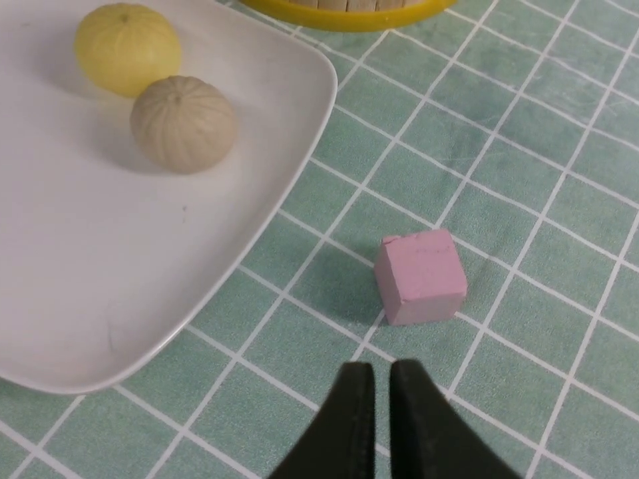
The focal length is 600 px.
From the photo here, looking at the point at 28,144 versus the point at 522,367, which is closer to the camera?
the point at 522,367

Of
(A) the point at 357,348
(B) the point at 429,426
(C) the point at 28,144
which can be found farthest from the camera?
(C) the point at 28,144

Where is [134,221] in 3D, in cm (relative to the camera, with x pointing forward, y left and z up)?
(29.7, 9.0, 0.9)

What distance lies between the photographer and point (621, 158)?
1.093 ft

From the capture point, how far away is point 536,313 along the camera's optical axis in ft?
0.94

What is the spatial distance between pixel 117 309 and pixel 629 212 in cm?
26.3

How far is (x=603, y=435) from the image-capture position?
261 millimetres

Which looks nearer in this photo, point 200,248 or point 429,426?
point 429,426

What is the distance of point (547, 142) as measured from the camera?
0.34 metres

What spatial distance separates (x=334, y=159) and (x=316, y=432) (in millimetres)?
241

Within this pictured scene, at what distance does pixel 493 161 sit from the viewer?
32.6cm

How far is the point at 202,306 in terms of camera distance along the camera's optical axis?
259 mm

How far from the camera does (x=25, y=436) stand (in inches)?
9.77

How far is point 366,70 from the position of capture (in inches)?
13.81

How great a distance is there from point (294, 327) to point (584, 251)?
15.3 centimetres

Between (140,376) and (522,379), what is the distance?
16.9 centimetres

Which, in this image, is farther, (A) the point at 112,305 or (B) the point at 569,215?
(B) the point at 569,215

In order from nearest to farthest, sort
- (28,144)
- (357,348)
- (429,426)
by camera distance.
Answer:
(429,426) < (357,348) < (28,144)

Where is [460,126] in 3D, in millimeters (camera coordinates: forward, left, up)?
(337, -79, 64)

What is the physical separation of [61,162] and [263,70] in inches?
4.64

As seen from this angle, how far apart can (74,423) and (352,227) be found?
0.15m

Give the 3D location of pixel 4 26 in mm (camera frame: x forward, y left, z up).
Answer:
(349, 177, 120)

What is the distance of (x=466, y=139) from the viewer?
0.33m
